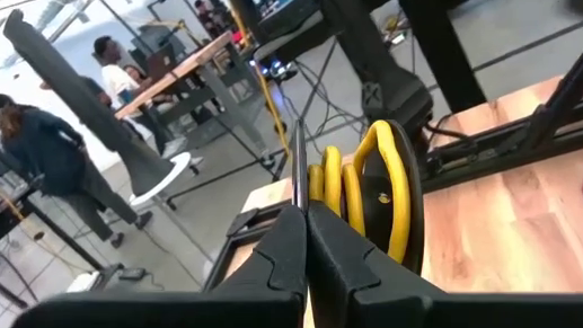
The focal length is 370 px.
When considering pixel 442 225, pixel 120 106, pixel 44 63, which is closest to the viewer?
pixel 442 225

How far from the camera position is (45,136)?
2243 millimetres

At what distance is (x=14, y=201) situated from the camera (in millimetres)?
2118

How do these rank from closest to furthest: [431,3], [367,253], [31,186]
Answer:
1. [367,253]
2. [431,3]
3. [31,186]

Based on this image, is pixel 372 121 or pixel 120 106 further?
pixel 120 106

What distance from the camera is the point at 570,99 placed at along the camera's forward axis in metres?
0.420

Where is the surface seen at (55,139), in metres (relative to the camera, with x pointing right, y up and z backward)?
(-1.531, 0.161, -2.279)

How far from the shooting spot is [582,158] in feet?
1.427

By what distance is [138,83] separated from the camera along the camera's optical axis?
9.642ft

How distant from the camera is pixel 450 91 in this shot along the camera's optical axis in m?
0.881

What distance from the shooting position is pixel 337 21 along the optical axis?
436 millimetres

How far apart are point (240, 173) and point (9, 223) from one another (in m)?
1.575

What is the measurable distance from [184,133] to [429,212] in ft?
10.103

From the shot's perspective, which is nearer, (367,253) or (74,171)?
(367,253)

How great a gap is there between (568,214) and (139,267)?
2718 mm

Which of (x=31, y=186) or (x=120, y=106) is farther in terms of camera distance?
(x=120, y=106)

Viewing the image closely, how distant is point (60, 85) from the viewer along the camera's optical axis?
1568mm

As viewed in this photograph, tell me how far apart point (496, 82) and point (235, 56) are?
1.983 m

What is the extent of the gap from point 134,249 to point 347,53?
3000 millimetres

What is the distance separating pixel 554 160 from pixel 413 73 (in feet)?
0.648

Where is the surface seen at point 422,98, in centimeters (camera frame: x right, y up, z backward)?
(16.9, 8.5, -48.1)

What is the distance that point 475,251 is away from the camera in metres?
0.416

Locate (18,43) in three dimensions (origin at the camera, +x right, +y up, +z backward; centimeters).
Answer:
(-116.7, 51.6, -147.6)
